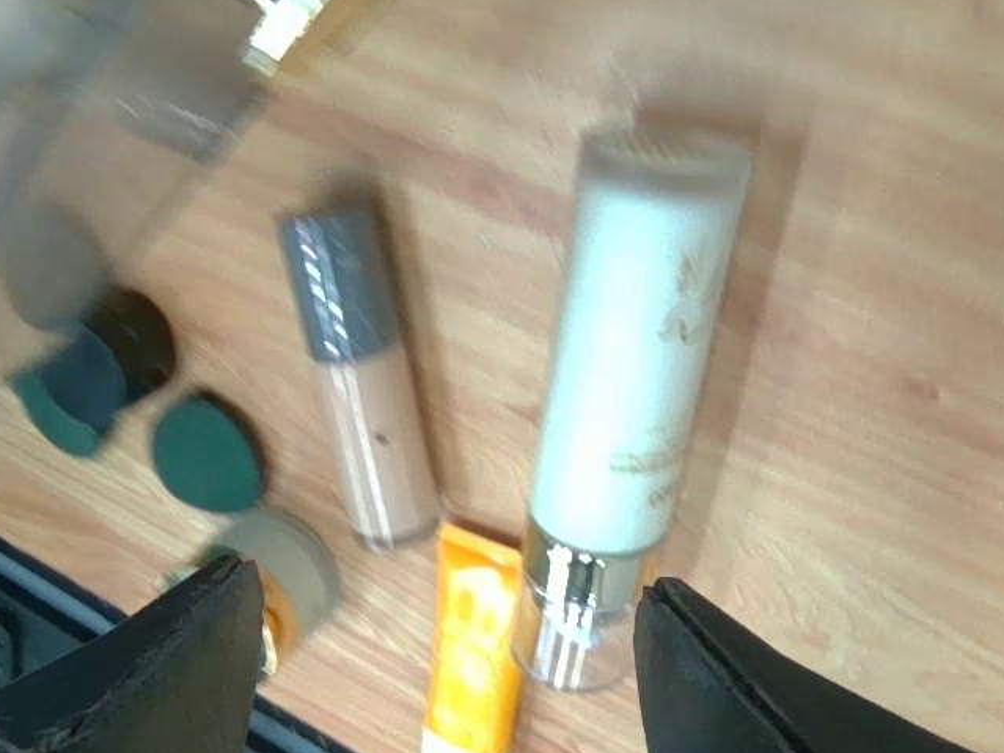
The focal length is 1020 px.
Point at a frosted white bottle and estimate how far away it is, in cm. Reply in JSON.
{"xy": [665, 178], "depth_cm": 24.4}
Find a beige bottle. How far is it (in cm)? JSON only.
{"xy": [343, 296], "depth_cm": 31.4}
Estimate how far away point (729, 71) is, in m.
0.26
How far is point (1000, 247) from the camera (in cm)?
24.6
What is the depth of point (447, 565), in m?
0.36
